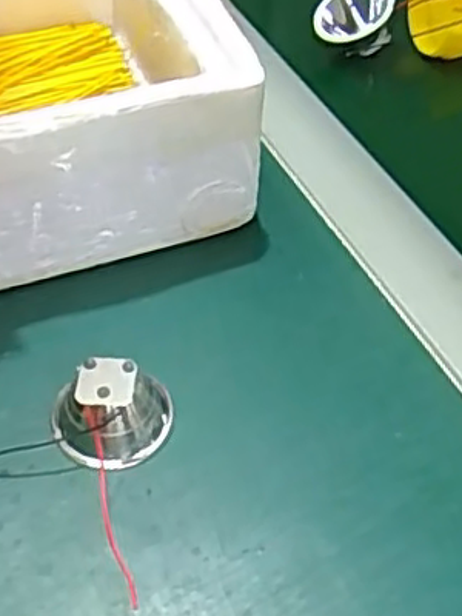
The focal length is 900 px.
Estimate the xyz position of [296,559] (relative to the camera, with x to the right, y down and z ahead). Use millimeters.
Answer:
(21, 82, 297)

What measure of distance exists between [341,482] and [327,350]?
57 millimetres

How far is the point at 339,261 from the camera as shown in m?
0.386

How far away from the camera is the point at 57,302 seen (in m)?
0.371

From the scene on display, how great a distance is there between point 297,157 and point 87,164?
0.402ft

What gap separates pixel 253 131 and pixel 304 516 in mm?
152

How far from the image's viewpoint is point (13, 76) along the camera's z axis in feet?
1.322

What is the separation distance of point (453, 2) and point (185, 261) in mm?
230

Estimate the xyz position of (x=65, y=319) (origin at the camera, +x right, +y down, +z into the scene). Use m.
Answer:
(-0.067, 0.005, 0.364)

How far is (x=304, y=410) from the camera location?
13.15 inches

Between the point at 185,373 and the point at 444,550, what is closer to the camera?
the point at 444,550

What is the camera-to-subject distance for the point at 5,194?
0.334 m

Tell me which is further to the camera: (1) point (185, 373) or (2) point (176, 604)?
(1) point (185, 373)

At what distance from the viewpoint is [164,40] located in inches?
15.40

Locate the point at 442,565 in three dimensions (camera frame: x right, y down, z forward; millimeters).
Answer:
(67, 82, 292)

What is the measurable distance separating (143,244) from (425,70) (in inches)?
8.99

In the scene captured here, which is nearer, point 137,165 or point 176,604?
point 176,604

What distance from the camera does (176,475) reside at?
319mm

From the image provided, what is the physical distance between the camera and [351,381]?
1.127ft

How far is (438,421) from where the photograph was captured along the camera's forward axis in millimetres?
334

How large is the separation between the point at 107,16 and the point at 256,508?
263mm
